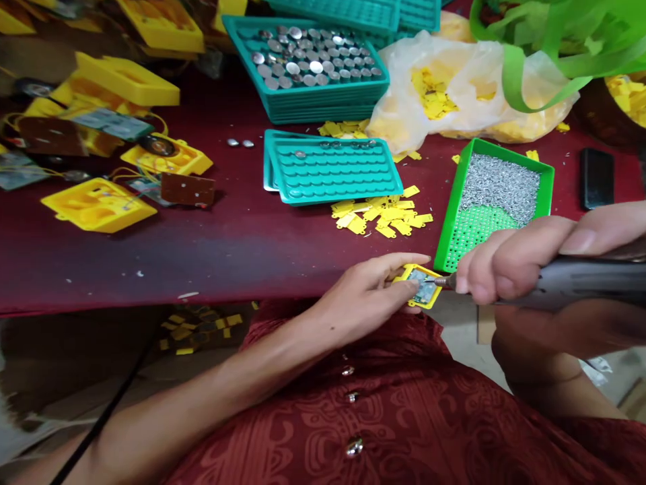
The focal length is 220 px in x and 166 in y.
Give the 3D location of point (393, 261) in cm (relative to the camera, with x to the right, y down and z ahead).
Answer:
(6.2, 2.2, 18.4)

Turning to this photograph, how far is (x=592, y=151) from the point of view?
255mm

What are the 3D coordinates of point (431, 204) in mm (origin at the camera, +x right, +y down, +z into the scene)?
(144, -70, 264)

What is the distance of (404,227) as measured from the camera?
25.6 centimetres

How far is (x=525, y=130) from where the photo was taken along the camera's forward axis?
0.249 metres

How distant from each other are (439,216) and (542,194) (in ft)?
0.575

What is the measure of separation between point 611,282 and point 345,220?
0.764ft

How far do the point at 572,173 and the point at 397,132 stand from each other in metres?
0.348

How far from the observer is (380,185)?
249 mm

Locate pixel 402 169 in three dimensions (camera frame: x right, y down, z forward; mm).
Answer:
(104, -130, 274)

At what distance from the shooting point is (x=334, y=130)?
11.05 inches

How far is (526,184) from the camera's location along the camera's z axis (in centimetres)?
24.7

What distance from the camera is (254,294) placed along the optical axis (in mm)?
260

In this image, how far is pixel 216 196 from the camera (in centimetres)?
27.3

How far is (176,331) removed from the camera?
0.975m
